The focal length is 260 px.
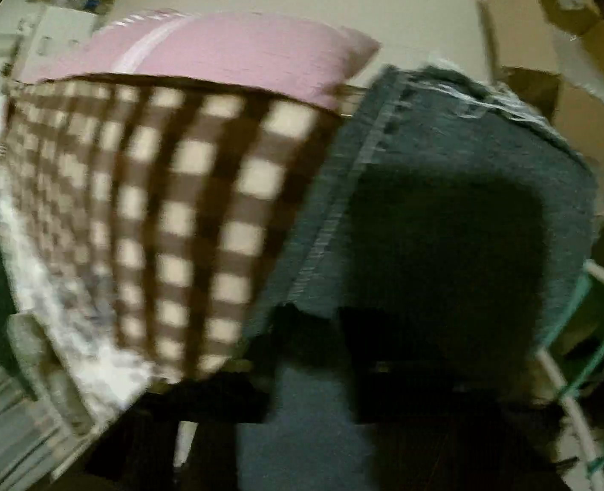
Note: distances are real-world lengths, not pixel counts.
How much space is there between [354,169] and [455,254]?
0.164 ft

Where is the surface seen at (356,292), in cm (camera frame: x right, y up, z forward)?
(2.1, -1.8, 9.7)

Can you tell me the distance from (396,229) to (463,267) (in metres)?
0.031

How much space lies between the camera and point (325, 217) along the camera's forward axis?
9.8 centimetres

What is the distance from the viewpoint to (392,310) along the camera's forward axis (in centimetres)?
9.4

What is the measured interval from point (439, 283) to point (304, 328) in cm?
5.5

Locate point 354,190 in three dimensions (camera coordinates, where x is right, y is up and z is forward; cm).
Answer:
(2.0, 2.1, 9.5)

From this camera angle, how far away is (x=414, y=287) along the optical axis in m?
0.091

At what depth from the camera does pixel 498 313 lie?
0.268ft

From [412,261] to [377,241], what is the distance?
1.5 cm

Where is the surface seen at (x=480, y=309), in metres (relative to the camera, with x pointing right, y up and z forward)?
(0.070, -0.025, 0.084)

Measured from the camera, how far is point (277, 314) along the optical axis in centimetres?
10.1

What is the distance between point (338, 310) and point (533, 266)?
0.087 m

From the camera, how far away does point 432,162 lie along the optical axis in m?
0.088

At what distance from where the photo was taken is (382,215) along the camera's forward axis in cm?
9.3

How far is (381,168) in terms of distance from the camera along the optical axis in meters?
0.093

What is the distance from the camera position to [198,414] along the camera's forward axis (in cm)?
5.2

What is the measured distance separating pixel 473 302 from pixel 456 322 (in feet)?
0.034
